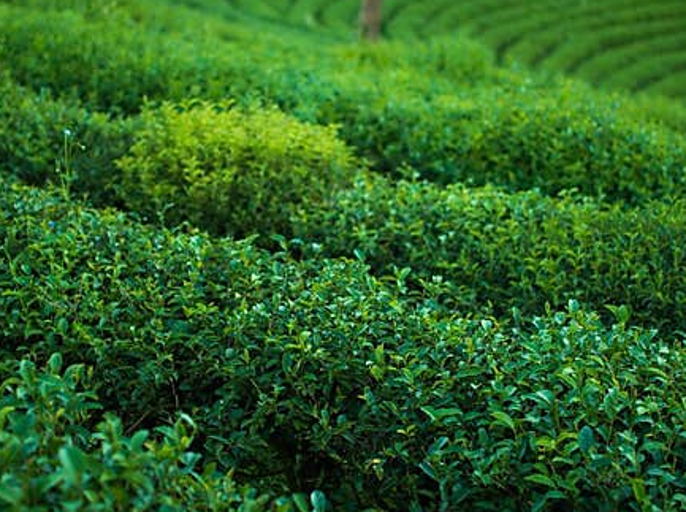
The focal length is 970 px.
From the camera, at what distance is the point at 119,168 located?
20.0 feet

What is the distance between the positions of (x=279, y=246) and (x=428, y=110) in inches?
88.9

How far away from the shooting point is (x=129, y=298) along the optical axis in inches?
153

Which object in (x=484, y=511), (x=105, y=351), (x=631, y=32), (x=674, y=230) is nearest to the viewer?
(x=484, y=511)

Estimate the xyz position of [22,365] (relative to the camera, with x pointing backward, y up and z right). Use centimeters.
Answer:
(-293, -33, -97)

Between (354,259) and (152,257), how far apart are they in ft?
4.46

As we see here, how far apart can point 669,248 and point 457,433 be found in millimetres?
2324

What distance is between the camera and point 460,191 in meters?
5.67

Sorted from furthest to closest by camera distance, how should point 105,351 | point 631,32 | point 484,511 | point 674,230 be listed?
point 631,32 > point 674,230 > point 105,351 > point 484,511

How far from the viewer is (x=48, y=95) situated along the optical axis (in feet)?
23.0

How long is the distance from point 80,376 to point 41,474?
1121 millimetres

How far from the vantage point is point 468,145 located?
7074mm

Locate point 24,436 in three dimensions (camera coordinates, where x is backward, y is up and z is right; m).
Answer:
(-2.54, -0.48, -0.84)

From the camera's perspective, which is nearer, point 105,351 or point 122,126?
point 105,351

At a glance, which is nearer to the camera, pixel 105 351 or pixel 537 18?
pixel 105 351

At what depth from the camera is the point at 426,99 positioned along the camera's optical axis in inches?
331

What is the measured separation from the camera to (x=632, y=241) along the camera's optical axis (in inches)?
196

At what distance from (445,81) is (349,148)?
268 centimetres

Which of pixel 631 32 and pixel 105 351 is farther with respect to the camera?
pixel 631 32

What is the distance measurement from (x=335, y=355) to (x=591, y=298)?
1.77m

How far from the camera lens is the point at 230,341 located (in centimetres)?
370

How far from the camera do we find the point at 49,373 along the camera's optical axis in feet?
10.1

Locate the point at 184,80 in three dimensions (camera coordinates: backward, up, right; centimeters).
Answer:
(-813, 148, -134)
